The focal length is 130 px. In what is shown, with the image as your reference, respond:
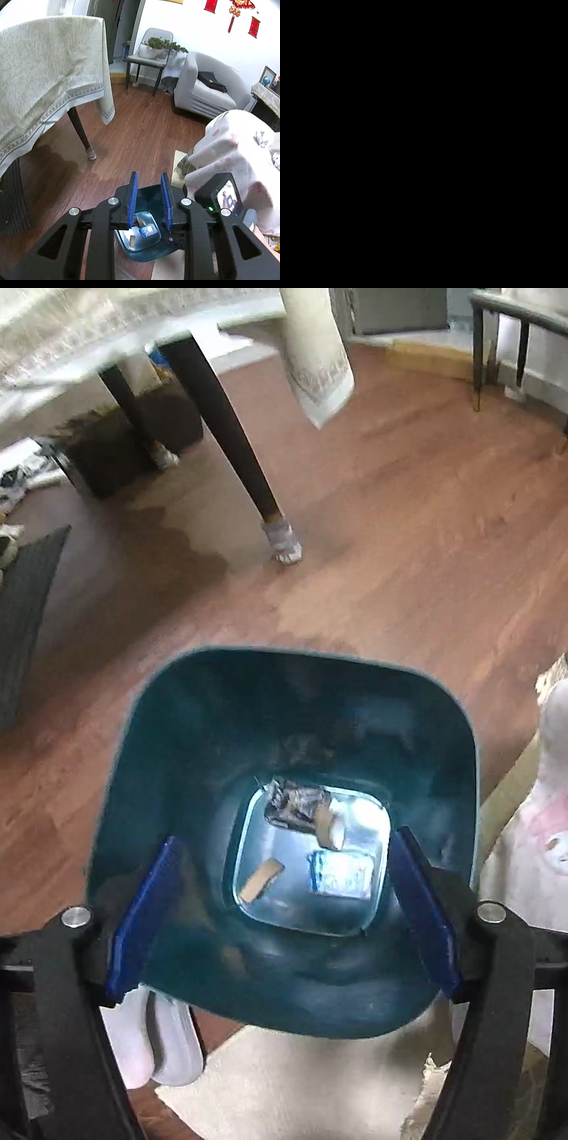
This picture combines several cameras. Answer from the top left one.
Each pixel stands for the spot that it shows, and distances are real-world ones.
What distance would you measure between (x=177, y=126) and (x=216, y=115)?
1.357ft

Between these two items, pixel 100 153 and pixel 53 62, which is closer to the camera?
pixel 53 62

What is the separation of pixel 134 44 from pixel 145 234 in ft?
6.28

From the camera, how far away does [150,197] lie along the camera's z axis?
49.8 centimetres

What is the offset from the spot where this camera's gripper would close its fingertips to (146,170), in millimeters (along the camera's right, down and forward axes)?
(30, 142, 650)

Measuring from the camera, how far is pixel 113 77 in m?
1.58

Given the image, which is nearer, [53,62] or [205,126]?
[53,62]

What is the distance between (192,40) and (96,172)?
170.9 centimetres

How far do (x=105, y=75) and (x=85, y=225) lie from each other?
0.46m

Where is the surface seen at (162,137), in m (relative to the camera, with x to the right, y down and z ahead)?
(0.176, -0.019, 1.012)

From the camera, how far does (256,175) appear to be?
7.30 inches

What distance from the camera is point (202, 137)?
110.3 cm

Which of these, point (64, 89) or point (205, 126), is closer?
point (64, 89)

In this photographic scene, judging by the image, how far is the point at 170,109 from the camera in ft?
4.41

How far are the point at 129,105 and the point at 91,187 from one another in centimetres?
86.1

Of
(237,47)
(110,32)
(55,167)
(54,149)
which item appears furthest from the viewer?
(110,32)

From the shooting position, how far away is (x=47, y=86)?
0.24m

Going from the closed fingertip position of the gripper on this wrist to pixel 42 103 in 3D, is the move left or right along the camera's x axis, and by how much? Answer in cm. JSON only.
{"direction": "left", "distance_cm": 24.2}

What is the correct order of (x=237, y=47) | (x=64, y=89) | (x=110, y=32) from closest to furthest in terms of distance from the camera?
(x=64, y=89) → (x=237, y=47) → (x=110, y=32)

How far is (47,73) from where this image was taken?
22.2 cm

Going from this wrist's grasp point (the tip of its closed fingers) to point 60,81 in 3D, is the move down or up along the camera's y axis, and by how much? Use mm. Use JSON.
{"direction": "up", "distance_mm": 192}

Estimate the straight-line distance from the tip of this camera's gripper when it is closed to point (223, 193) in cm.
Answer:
10.9

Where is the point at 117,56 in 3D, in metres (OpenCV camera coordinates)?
(-0.543, -1.904, 2.558)

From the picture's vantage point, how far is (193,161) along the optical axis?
391 millimetres

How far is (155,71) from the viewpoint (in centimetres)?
159.7

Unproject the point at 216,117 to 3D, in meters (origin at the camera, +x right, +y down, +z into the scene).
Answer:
(0.321, -0.096, 0.484)

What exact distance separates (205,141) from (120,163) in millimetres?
533
